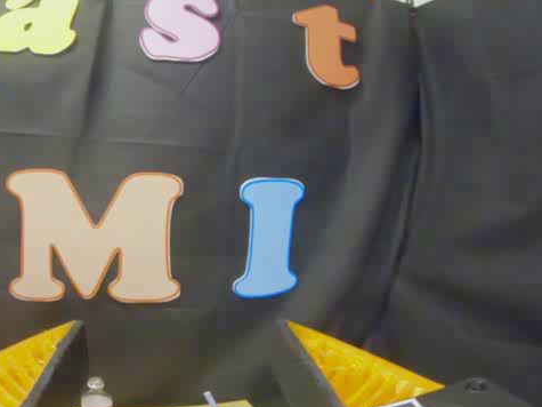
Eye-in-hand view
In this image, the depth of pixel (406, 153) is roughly 1072 mm.
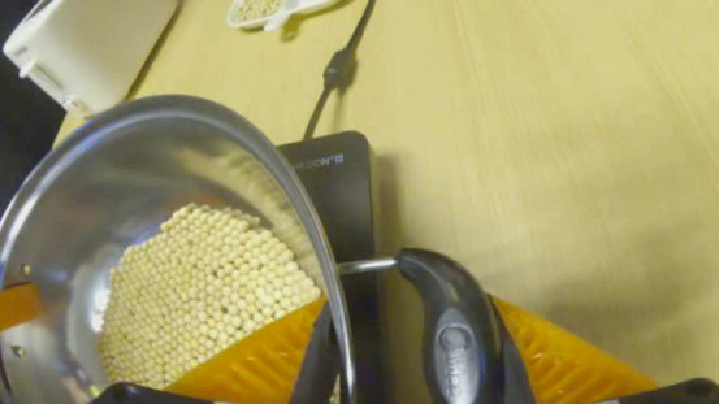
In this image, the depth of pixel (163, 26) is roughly 499 mm.
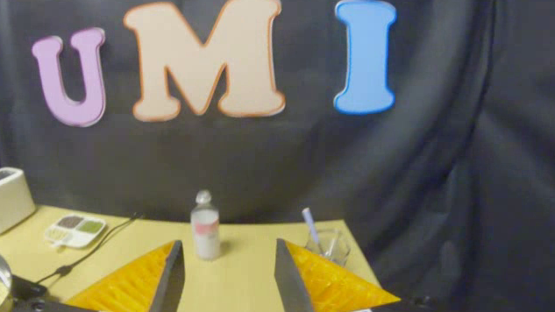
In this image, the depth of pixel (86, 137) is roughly 668 mm.
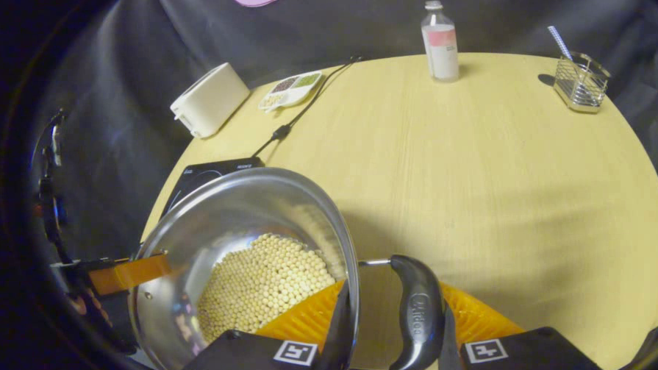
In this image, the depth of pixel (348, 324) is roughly 96 mm.
